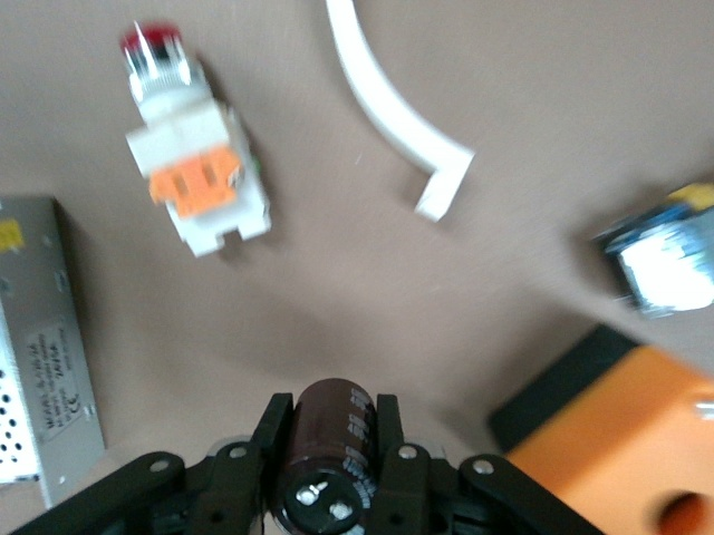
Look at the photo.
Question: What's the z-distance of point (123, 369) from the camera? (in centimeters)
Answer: Approximately 20.0 cm

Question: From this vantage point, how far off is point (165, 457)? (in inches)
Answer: Approximately 4.4 in

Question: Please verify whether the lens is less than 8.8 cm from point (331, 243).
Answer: No

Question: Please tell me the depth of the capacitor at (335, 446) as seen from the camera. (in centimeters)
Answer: Approximately 11.0 cm

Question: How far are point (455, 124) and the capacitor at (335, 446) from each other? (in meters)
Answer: Approximately 0.133 m

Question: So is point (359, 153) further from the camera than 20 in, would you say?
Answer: No

